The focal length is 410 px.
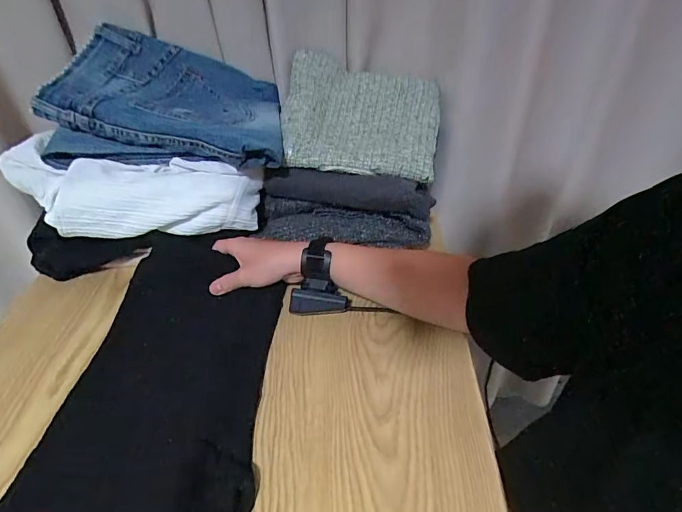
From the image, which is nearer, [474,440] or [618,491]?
[618,491]

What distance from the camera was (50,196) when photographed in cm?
54.1

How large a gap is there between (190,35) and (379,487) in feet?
2.791

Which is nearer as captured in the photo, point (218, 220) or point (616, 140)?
point (218, 220)

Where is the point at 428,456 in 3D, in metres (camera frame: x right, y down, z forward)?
(0.084, 0.192, 0.397)

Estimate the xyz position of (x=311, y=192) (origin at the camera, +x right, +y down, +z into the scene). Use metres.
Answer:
(-0.042, -0.092, 0.600)

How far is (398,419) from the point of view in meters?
0.427

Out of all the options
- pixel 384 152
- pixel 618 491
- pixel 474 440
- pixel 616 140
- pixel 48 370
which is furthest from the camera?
pixel 616 140

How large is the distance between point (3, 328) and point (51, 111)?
0.905 feet

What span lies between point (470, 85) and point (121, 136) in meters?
0.507

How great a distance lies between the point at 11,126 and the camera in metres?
0.640

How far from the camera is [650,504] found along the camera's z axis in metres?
0.331

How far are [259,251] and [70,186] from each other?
0.238 metres

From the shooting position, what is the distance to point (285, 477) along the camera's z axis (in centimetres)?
37.7

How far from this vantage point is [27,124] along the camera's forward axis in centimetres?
64.0

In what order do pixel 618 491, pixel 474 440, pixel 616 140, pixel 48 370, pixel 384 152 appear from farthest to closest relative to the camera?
pixel 616 140 → pixel 384 152 → pixel 48 370 → pixel 474 440 → pixel 618 491

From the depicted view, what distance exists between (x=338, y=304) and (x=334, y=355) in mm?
64

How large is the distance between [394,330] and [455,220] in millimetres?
292

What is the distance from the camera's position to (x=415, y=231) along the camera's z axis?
0.589 metres

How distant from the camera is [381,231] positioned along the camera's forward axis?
589 millimetres

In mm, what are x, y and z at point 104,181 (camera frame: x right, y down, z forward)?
(-293, -92, 515)

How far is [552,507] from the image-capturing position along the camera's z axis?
0.361 metres

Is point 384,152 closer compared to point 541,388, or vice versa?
point 541,388
